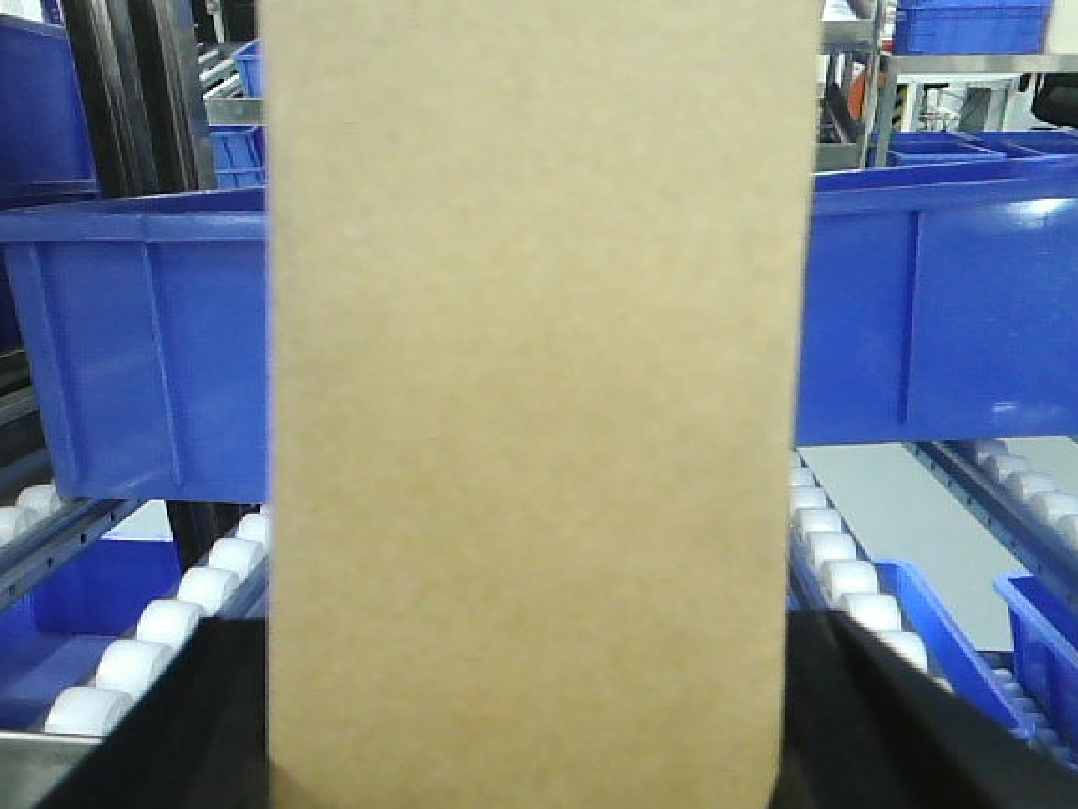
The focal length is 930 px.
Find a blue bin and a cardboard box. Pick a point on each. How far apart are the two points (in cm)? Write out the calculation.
Blue bin: pixel (134, 341), depth: about 53.7 cm
Cardboard box: pixel (522, 377), depth: about 8.0 cm
Difference across the image: about 22.0 cm
Depth difference = 53.7 - 8.0 = 45.7 cm
Distance = sqrt(difference across the image^2 + depth difference^2) = sqrt(22.0^2 + 45.7^2) = 50.7 cm
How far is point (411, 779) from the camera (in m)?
0.085
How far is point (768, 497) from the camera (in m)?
0.081
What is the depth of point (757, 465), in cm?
8.1
